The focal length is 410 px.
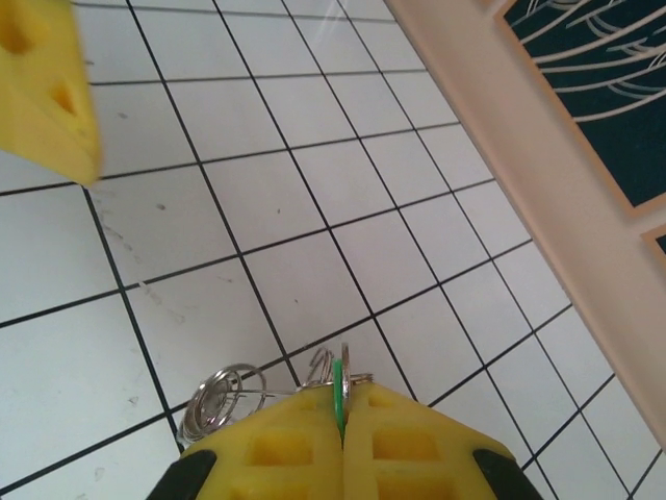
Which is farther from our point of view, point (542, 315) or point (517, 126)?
point (517, 126)

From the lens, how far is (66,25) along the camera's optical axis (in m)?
0.086

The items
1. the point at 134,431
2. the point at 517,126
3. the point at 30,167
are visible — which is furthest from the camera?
the point at 517,126

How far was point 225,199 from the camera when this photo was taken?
38.6 centimetres

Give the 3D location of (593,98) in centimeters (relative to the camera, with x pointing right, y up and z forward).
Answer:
(32.0, 19.1, 49.9)

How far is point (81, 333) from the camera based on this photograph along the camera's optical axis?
292 mm

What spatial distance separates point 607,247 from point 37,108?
60.9cm

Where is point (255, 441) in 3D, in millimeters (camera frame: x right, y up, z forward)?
(-13, -31, 69)

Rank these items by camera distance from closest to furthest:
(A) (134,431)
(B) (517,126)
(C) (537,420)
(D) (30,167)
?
(A) (134,431), (D) (30,167), (C) (537,420), (B) (517,126)

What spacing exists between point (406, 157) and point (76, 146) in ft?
1.551

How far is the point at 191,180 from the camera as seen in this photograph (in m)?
0.379

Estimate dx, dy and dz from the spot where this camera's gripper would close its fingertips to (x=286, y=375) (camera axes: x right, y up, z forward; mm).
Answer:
(-40, -67, 250)

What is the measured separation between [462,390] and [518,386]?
0.080 meters

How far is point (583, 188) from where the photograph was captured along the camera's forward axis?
53.2 cm

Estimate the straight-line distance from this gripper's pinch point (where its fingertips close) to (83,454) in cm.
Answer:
25.6

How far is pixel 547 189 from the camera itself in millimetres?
569

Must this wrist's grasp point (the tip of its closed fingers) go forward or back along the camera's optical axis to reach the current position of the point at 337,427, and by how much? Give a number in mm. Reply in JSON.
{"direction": "back", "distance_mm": 23}

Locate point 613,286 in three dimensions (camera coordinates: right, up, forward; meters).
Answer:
(0.367, -0.043, 0.532)

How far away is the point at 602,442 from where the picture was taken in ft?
1.532

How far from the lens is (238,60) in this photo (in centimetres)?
46.7

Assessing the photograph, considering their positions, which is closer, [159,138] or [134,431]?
[134,431]

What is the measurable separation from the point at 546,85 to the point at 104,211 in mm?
545

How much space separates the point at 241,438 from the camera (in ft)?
0.222

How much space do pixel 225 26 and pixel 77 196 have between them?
280mm

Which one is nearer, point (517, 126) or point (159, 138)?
point (159, 138)

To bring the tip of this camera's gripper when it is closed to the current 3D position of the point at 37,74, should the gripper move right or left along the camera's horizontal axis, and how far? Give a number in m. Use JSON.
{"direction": "left", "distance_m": 0.060}

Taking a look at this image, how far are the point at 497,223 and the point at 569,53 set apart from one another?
0.739 ft
